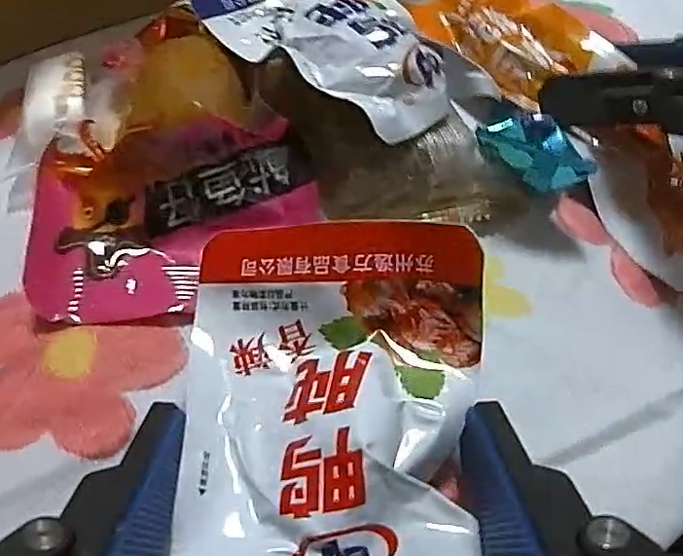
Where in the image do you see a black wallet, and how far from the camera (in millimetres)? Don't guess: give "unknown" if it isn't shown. unknown
